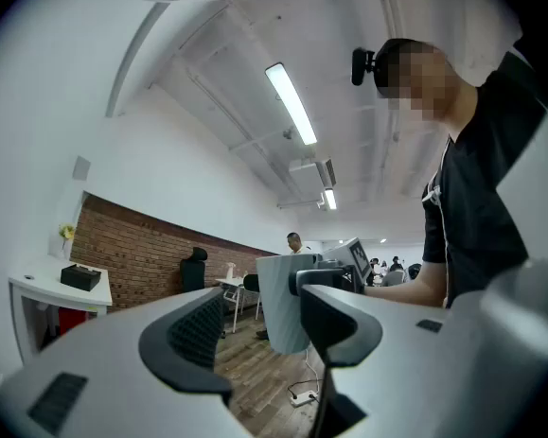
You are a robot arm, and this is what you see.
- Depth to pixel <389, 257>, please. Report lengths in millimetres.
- About 4225 millimetres from the camera.
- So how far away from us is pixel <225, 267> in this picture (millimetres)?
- It's 2347 millimetres away.
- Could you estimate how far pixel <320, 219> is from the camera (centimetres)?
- Approximately 493.4 centimetres.
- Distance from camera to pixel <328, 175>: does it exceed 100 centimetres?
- yes
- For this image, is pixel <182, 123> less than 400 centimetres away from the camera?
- yes
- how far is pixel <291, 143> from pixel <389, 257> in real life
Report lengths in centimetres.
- Straight line: 494.5 centimetres.
